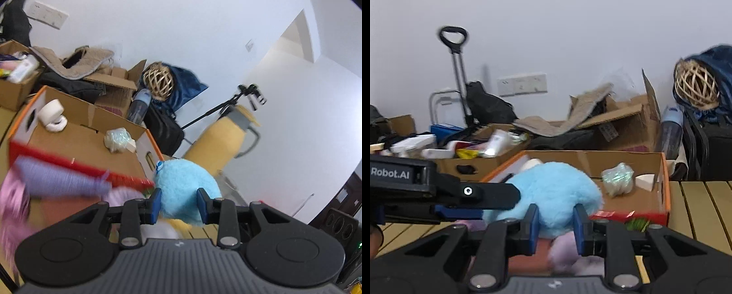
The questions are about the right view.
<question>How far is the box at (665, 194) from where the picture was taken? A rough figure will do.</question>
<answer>33cm</answer>
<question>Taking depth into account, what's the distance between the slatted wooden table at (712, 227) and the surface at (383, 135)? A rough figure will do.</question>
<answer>179cm</answer>
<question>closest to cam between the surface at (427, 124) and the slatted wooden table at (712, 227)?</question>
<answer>the slatted wooden table at (712, 227)</answer>
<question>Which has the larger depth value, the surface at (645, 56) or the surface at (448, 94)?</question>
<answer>the surface at (448, 94)</answer>
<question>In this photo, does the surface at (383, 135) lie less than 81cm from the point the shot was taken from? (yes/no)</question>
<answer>no</answer>
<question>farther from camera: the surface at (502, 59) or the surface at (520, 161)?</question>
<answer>the surface at (502, 59)</answer>
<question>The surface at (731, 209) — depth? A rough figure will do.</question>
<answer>34cm</answer>
